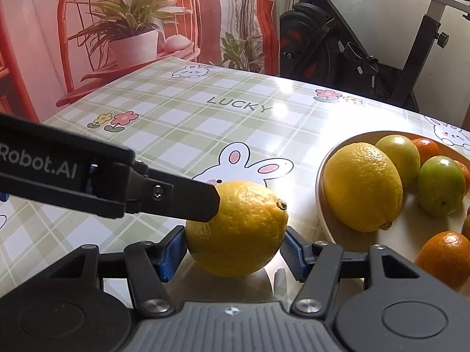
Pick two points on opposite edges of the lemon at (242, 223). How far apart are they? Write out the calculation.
Actual span ~ 4.9 cm
Edge pixels: (205, 269), (270, 189)
Apparent span = sqrt((270 - 205)**2 + (269 - 189)**2) = 103 px
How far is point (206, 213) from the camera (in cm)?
10.6
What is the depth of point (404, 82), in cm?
72.6
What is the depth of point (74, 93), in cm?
55.8
